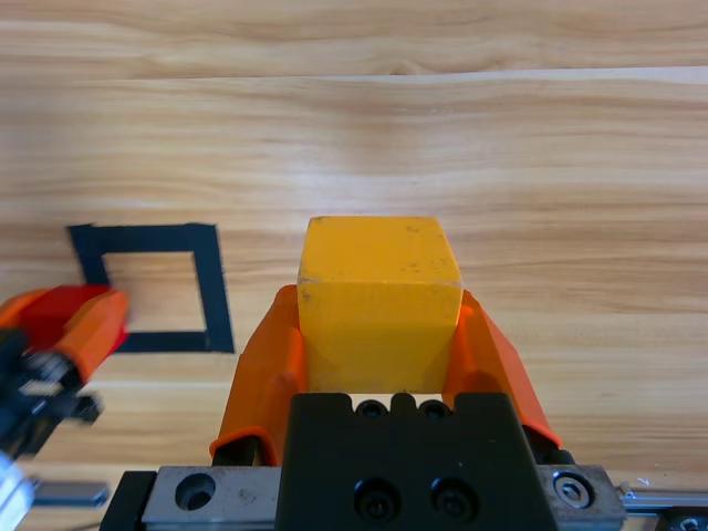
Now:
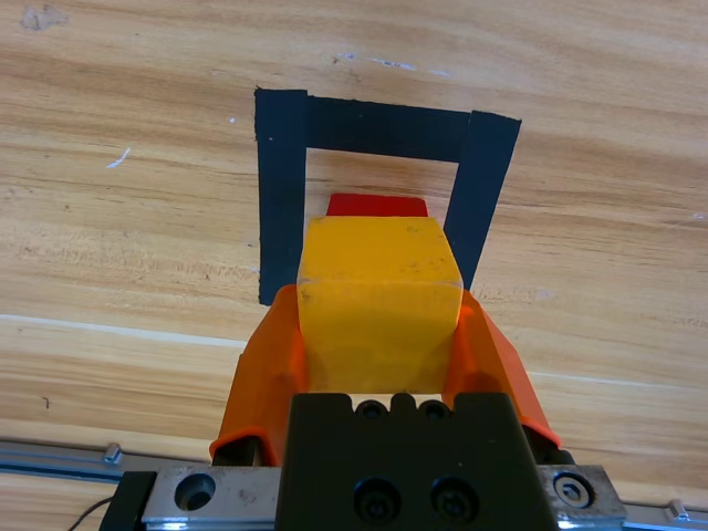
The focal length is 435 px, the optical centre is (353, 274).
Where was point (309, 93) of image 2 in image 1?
[94, 224]
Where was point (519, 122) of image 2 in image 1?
[215, 225]
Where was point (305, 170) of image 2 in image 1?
[106, 267]
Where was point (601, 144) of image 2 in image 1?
[268, 231]
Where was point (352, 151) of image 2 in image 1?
[128, 252]
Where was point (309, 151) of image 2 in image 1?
[104, 255]
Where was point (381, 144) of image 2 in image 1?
[143, 247]
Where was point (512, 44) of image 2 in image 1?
[193, 187]
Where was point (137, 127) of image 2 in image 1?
[6, 253]
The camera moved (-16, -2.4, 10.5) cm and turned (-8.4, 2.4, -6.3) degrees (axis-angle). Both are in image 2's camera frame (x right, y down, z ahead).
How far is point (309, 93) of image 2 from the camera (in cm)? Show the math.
Same point in image 1: (94, 224)
Lens distortion: small
Corrected for the turn = (94, 224) rotated by (8.4, -2.4, 6.3) degrees = (70, 124)
Parallax in x = 70 - 309 = -239 px
Pixels from centre = 70 - 353 = -283 px
Depth = (focal length * move right - pixels from centre * move ahead) / parallax = (435 * (-16) - (-283) * 10.5) / (-239) = (-6960 - (-2971.5)) / (-239) = -3988.5 / (-239) = 16.7 cm
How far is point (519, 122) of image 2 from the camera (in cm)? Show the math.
Same point in image 1: (215, 225)
Lens distortion: small
Corrected for the turn = (215, 225) rotated by (8.4, -2.4, 6.3) degrees = (200, 141)
Parallax in x = 200 - 519 = -319 px
Pixels from centre = 200 - 353 = -153 px
Depth = (focal length * move right - pixels from centre * move ahead) / parallax = (435 * (-16) - (-153) * 10.5) / (-319) = (-6960 - (-1606.5)) / (-319) = -5353.5 / (-319) = 16.8 cm
